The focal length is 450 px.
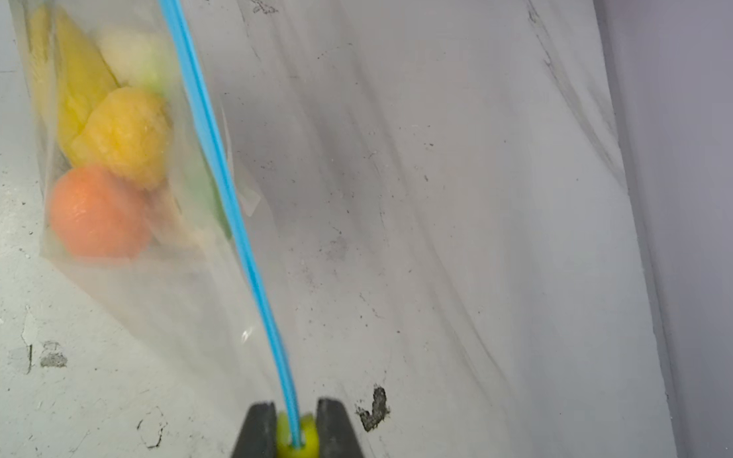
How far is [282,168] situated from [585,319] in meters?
0.308

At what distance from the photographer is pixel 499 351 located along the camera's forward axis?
0.426m

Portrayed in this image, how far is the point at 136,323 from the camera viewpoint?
1.067 feet

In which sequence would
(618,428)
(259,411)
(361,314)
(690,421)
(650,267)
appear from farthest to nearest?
(650,267)
(690,421)
(618,428)
(361,314)
(259,411)

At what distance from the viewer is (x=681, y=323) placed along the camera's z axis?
1.633 ft

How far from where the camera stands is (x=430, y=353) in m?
0.403

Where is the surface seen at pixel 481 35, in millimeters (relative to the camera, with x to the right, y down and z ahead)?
(126, -207, 511)

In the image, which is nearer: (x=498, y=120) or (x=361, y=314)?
(x=361, y=314)

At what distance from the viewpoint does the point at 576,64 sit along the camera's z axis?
54.4 cm

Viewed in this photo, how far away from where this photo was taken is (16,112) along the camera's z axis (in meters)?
0.323

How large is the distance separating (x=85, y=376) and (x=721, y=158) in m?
0.579

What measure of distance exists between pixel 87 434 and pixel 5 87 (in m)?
0.272

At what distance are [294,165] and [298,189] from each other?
0.022 meters

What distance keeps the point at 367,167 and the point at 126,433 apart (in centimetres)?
28.0

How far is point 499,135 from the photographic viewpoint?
48.3 centimetres

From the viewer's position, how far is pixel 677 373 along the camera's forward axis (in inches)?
19.59

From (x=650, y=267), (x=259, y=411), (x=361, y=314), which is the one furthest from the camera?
(x=650, y=267)

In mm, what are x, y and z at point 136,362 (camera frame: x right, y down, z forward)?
(-172, 93, 321)

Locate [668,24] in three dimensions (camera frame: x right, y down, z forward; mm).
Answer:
(327, -216, 532)

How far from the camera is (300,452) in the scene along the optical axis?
8.8cm

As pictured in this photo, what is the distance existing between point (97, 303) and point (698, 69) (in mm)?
602

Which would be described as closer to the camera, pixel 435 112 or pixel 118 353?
pixel 118 353

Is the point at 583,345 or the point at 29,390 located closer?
the point at 29,390
